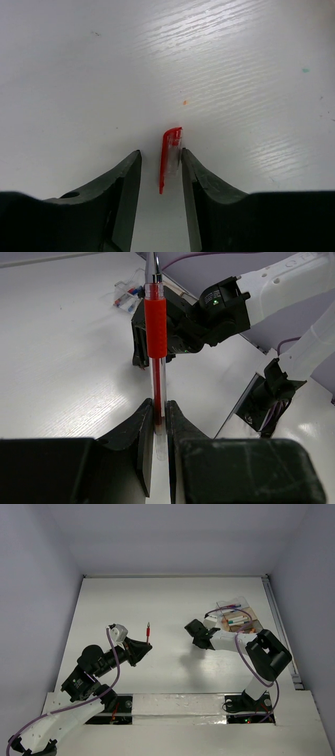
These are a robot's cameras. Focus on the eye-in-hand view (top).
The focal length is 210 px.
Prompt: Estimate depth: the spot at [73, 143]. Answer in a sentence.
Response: The camera is 15.5 cm from the spot at [73, 143].

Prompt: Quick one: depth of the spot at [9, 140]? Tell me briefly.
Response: Looks like 15.7 cm.

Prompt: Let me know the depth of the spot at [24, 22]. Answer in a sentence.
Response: The camera is 14.4 cm from the spot at [24, 22].

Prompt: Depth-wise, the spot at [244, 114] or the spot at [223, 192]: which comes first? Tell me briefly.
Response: The spot at [223, 192], it seems.

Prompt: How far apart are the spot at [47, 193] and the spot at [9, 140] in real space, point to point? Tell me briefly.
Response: Approximately 4.9 cm.

